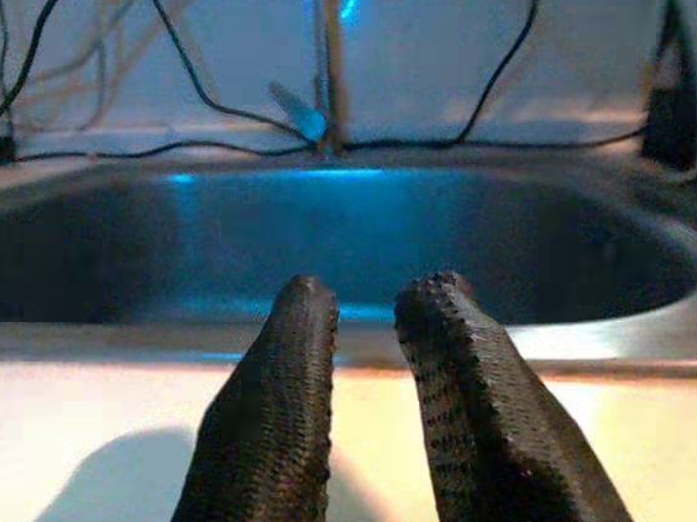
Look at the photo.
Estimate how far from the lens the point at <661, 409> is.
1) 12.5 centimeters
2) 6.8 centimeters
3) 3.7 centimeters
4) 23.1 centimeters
1) 12.5 centimeters
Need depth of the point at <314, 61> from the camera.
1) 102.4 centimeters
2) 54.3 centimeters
2) 54.3 centimeters
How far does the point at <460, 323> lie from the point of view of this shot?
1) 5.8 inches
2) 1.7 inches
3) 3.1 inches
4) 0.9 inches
3) 3.1 inches
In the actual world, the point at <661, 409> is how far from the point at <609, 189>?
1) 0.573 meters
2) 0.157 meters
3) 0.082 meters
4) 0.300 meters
4) 0.300 meters
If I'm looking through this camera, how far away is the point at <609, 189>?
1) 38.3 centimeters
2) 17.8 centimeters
1) 38.3 centimeters
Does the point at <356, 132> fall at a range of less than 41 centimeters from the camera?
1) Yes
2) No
2) No
